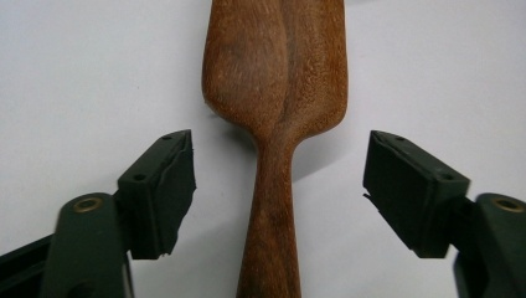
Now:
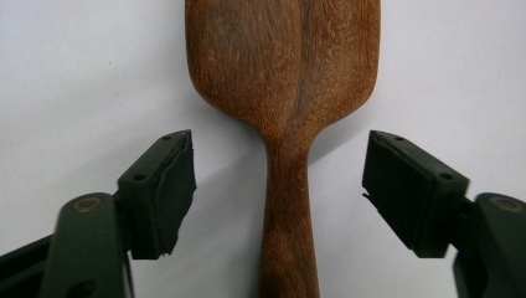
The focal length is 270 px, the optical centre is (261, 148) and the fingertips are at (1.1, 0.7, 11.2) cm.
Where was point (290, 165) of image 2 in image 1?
[276, 160]
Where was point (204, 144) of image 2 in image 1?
[205, 156]
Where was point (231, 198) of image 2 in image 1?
[224, 203]
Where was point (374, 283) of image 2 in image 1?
out of view
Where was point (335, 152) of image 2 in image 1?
[317, 173]
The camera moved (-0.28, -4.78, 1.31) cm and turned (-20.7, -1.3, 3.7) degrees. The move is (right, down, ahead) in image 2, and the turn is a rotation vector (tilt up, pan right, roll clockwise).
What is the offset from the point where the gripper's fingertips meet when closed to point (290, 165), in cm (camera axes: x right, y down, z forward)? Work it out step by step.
In image 1: (276, 160)
Lens distortion: small
With the camera's turn undone = (276, 160) rotated by (20.7, 1.3, -3.7) degrees = (281, 58)
Parallax in y = 58 - 165 = -107 px
Pixels from centre = 58 - 148 = -90 px
Depth = (focal length · move down - pixels from centre · move ahead) / parallax = (270 · (-4.78) - (-90) · 1.31) / (-107) = (-1290.6 - (-117.9)) / (-107) = -1172.7 / (-107) = 11.0 cm
Right of the camera = (x - centre x) · depth / focal length = (290 - 261) · 11.0 / 270 = 1.2 cm
Down from the camera = (y - centre y) · depth / focal length = (165 - 148) · 11.0 / 270 = 0.7 cm
From the fingertips = (right, down, depth) - fingertips = (1.2, 0.7, 11.0) - (1.1, 0.7, 11.2) = (0.1, 0.0, -0.2) cm
Between the fingers? yes
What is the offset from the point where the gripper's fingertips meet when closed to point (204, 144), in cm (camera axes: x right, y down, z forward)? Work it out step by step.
In image 1: (205, 156)
Lens distortion: small
With the camera's turn undone = (205, 156) rotated by (20.7, 1.3, -3.7) degrees = (206, 59)
Parallax in y = 59 - 144 = -85 px
Pixels from centre = 59 - 148 = -89 px
Depth = (focal length · move down - pixels from centre · move ahead) / parallax = (270 · (-4.78) - (-89) · 1.31) / (-85) = (-1290.6 - (-116.59)) / (-85) = -1174.01 / (-85) = 13.8 cm
Right of the camera = (x - centre x) · depth / focal length = (204 - 261) · 13.8 / 270 = -2.9 cm
Down from the camera = (y - centre y) · depth / focal length = (144 - 148) · 13.8 / 270 = -0.2 cm
From the fingertips = (right, down, depth) - fingertips = (-2.9, -0.2, 13.8) - (1.1, 0.7, 11.2) = (-4.0, -0.9, 2.6) cm
Between the fingers? no
